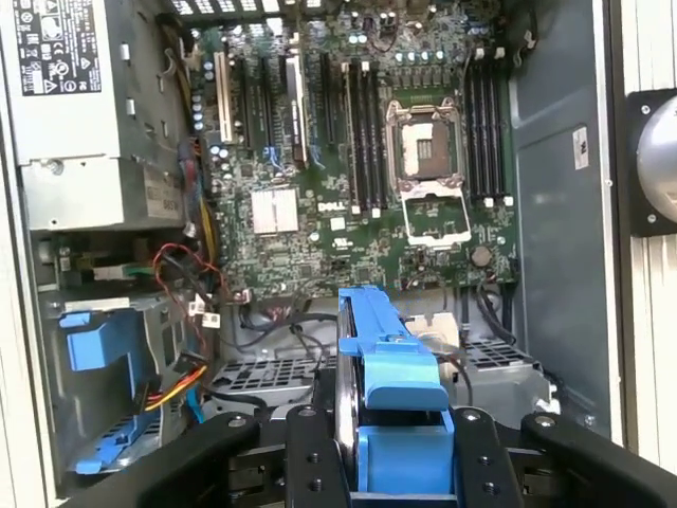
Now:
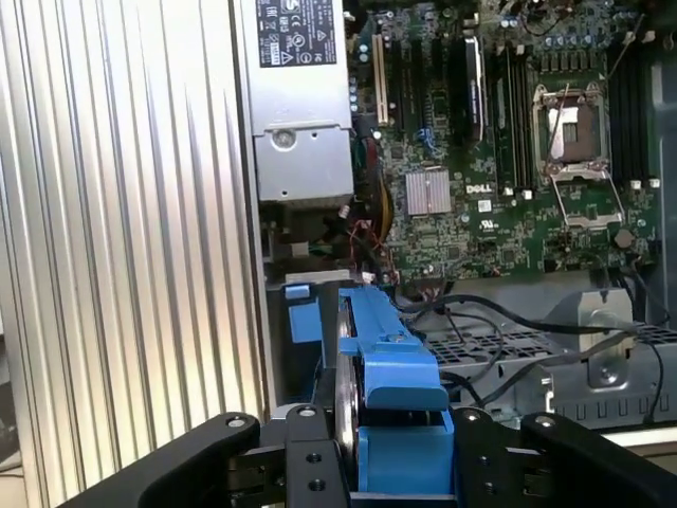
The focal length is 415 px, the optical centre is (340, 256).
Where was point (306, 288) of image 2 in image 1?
[85, 316]
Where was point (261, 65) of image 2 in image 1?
[24, 93]
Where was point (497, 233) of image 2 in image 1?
[351, 251]
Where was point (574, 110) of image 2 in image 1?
[429, 126]
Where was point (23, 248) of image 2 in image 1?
out of view
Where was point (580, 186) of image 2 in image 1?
[437, 203]
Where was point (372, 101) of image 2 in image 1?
[218, 118]
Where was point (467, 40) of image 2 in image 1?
[290, 59]
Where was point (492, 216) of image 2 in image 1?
[346, 234]
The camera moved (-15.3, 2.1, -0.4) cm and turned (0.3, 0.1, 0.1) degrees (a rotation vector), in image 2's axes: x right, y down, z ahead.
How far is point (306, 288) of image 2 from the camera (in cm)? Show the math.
Match in image 1: (85, 316)
Lens distortion: small
With the camera's turn undone = (85, 316) rotated by (-0.3, -0.1, -0.1) degrees = (84, 319)
Parallax in x = 84 - 306 = -222 px
Pixels from centre = 84 - 340 = -256 px
Depth = (focal length * move right - pixels from centre * move ahead) / parallax = (415 * (-15.3) - (-256) * (-0.4)) / (-222) = (-6349.5 - 102.4) / (-222) = -6451.9 / (-222) = 29.1 cm
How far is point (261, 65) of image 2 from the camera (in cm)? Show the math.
Match in image 1: (24, 93)
Lens distortion: small
With the camera's turn undone = (24, 93) rotated by (-0.3, -0.1, -0.1) degrees = (23, 96)
Parallax in x = 23 - 261 = -238 px
Pixels from centre = 23 - 340 = -317 px
Depth = (focal length * move right - pixels from centre * move ahead) / parallax = (415 * (-15.3) - (-317) * (-0.4)) / (-238) = (-6349.5 - 126.8) / (-238) = -6476.3 / (-238) = 27.2 cm
